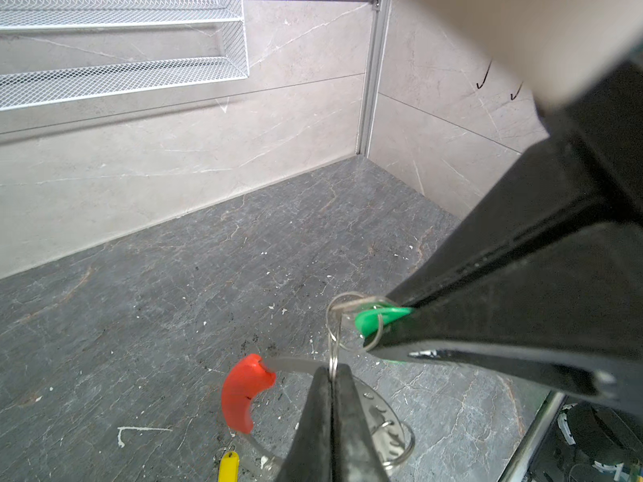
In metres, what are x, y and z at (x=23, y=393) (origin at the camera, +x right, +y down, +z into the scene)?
(-0.410, 0.196, 0.403)

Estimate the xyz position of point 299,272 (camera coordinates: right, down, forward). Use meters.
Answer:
(-0.044, 0.059, 0.555)

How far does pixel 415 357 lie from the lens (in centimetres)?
8.8

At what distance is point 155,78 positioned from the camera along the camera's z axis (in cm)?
44.7

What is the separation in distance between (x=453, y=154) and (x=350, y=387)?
751mm

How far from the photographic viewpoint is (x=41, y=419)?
1.254 ft

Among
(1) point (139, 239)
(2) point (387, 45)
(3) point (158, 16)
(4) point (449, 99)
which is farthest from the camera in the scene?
(2) point (387, 45)

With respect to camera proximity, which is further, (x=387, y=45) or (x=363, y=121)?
(x=363, y=121)

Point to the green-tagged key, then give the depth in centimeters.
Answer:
(380,317), 8.6 centimeters

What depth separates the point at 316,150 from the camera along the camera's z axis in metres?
0.832

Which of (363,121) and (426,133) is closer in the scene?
(426,133)

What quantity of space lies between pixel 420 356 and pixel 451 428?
0.387m

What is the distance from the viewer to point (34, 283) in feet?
1.725

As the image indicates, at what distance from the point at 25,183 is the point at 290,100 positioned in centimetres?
54.3

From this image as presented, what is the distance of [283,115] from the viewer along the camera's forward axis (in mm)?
706

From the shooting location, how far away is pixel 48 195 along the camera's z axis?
0.522 metres

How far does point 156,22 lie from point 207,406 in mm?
513

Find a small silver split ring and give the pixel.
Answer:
[334,346]

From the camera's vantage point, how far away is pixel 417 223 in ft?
2.207
